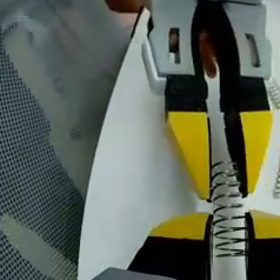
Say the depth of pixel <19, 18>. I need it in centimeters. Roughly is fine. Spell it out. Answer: twenty-three centimetres
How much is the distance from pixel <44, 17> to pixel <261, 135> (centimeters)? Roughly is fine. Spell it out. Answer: twenty-six centimetres
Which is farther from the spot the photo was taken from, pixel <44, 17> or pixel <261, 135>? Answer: pixel <44, 17>
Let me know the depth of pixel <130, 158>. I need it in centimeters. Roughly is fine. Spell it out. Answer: twenty-six centimetres
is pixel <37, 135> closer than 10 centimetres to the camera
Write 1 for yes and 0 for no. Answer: 0
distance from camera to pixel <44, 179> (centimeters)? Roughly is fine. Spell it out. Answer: twenty-four centimetres
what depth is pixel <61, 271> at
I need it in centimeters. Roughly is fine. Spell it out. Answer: twenty-two centimetres
